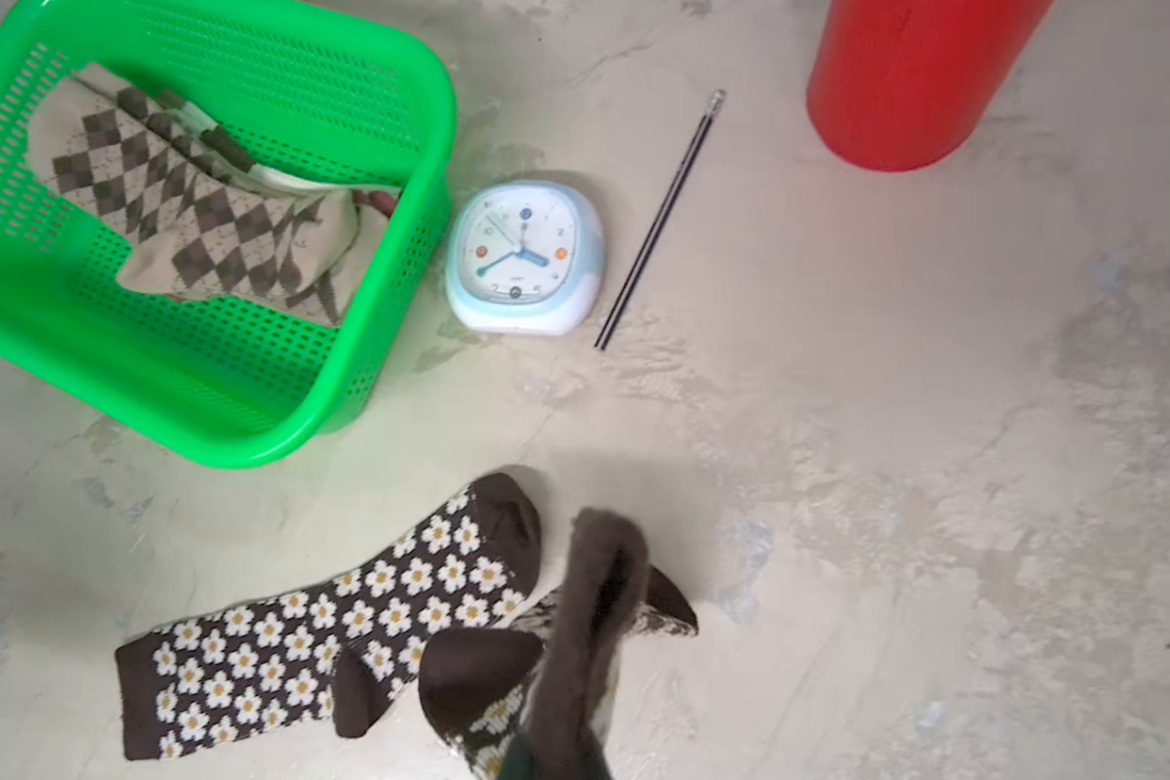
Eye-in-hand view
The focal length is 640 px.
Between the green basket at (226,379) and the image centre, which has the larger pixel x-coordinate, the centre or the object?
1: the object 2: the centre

2

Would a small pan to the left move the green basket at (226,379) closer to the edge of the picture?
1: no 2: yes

1

